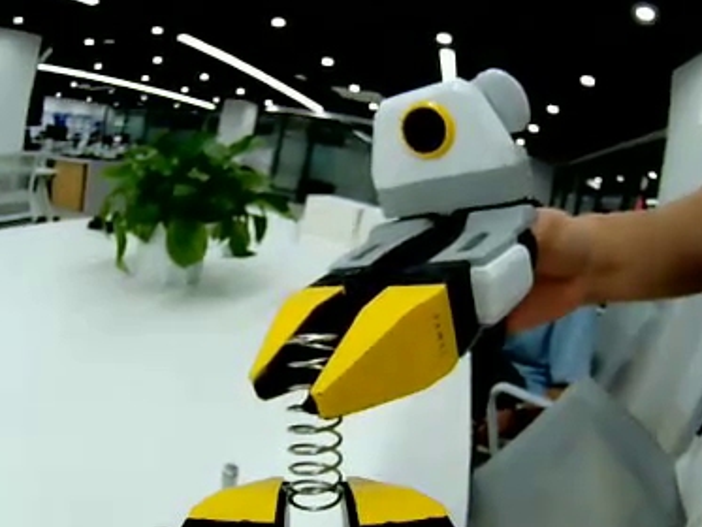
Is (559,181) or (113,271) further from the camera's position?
(559,181)

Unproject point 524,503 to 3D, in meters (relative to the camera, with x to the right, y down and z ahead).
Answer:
(0.165, 0.213, 0.292)

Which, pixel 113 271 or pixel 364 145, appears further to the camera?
pixel 364 145

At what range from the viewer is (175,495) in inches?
10.21

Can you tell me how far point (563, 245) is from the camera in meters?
0.199

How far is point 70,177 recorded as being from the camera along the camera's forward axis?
11.726ft

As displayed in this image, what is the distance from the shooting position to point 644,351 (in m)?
0.965

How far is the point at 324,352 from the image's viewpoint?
10.9cm

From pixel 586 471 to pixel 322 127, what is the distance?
5.809 m

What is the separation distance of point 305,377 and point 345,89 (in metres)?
6.186

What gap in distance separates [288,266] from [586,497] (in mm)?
893

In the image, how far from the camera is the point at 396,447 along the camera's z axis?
404 mm

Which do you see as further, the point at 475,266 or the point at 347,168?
the point at 347,168

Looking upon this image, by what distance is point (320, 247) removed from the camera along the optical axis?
1.378 metres

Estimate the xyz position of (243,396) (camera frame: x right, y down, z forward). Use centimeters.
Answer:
(-12.2, 15.2, 42.9)

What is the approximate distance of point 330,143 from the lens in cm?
565.1

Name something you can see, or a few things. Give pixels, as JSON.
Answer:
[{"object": "short steel spring", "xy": [315, 458]}]

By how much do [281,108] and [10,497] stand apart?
19.982 ft
